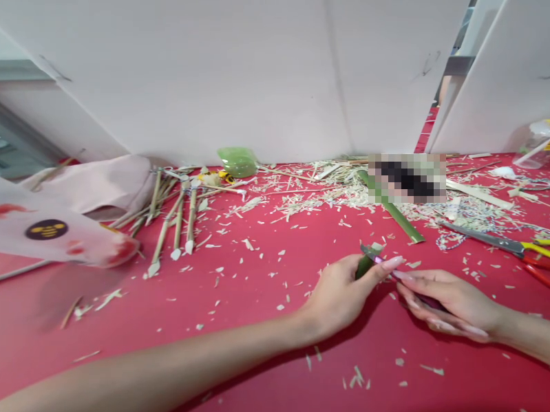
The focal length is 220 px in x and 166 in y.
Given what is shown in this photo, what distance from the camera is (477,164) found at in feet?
1.34

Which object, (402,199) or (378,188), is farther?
(378,188)

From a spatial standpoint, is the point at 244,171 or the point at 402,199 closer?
the point at 402,199

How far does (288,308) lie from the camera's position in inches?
10.76

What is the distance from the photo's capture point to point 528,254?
0.731ft

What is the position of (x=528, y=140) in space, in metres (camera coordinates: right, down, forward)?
(0.590, -0.208, 0.352)

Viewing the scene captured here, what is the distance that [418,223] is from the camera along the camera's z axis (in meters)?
0.32

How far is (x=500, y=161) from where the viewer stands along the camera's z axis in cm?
39.9

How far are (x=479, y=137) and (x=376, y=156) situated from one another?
0.28m

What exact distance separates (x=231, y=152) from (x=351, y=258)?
40.2 centimetres

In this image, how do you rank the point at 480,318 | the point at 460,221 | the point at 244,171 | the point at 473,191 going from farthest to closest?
the point at 244,171 → the point at 473,191 → the point at 460,221 → the point at 480,318

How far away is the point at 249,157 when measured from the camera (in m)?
0.53

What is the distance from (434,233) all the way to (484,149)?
1.352ft

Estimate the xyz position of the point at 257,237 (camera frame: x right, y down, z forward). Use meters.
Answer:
(-0.024, 0.066, 0.378)

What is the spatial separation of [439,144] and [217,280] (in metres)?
0.59

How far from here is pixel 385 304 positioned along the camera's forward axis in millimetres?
239

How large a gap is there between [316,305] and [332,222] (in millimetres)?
184

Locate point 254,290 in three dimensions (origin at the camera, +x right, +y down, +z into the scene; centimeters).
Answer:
(-2.2, 14.1, 30.5)

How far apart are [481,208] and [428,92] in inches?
12.25

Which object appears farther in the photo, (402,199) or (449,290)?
(402,199)

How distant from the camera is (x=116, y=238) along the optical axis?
14.92 inches

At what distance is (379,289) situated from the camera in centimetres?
25.4

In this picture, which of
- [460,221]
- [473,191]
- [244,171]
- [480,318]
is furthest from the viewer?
[244,171]
